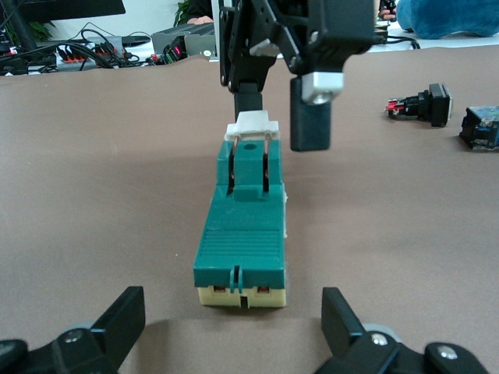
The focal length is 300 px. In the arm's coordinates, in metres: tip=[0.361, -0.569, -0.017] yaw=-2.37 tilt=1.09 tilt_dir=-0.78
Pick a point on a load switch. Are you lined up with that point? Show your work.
Load switch: at (242, 226)
Spot straight below the gripper: (232, 304)
Error right in the image: about 0.008 m
Error up in the image: about 0.020 m
Image right, in the arm's axes = (cos(yaw), sin(yaw)) = (cos(-2.37), sin(-2.37)) = (-0.717, -0.697)
Image up, in the arm's axes = (-sin(yaw), cos(yaw)) = (0.697, -0.717)
Move = error right * image right + error up * image up = 0.008 * (-0.717, -0.697) + 0.020 * (0.697, -0.717) = (0.008, -0.020) m
Target = tip + move = (0.361, -0.569) + (0.008, -0.020) = (0.369, -0.589) m
Length of the move = sqrt(0.008^2 + (-0.020)^2) = 0.022 m
Lined up (within 0.02 m)? 0.022 >= 0.02, so no
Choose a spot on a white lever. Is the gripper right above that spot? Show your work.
White lever: at (251, 126)
Spot straight below the gripper: (232, 304)
Error right in the image: about 0.014 m
Error up in the image: about 0.099 m
Image right, in the arm's axes = (cos(yaw), sin(yaw)) = (cos(-2.37), sin(-2.37)) = (-0.717, -0.697)
Image up, in the arm's axes = (-sin(yaw), cos(yaw)) = (0.697, -0.717)
Move = error right * image right + error up * image up = 0.014 * (-0.717, -0.697) + 0.099 * (0.697, -0.717) = (0.059, -0.081) m
Target = tip + move = (0.361, -0.569) + (0.059, -0.081) = (0.420, -0.650) m
Length of the move = sqrt(0.059^2 + (-0.081)^2) = 0.100 m
Lined up (within 0.02 m)? 0.100 >= 0.02, so no
